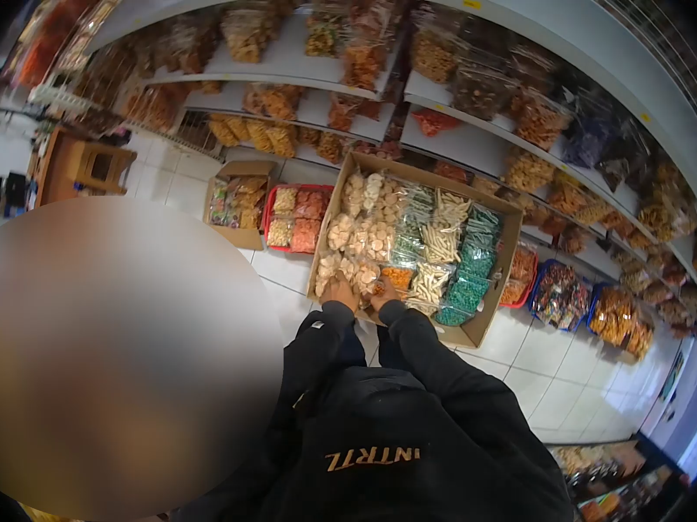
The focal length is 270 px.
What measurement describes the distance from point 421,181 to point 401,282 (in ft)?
0.96

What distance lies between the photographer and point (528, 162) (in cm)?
57.9

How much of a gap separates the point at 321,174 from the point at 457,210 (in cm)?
79.6

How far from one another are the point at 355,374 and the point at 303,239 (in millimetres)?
742

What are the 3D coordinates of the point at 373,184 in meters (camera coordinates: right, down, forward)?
(0.070, -0.211, 0.717)

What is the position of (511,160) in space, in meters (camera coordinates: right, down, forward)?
(0.553, -0.341, 0.741)

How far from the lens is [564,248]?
3.657 ft

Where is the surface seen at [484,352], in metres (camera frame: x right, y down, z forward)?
(0.842, 0.569, 1.432)

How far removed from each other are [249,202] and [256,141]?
0.31m

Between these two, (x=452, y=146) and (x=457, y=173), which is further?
(x=457, y=173)

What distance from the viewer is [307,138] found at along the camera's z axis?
45.69 inches

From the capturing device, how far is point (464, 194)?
2.168ft

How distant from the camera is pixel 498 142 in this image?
2.435 feet

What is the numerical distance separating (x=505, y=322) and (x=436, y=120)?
1.20 meters

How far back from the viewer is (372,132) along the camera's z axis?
788mm

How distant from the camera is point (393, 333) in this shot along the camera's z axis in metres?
0.55

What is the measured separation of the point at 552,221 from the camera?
1.09 m

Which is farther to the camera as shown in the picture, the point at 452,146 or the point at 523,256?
the point at 523,256

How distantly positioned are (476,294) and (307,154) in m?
1.02

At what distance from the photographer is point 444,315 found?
0.78 metres
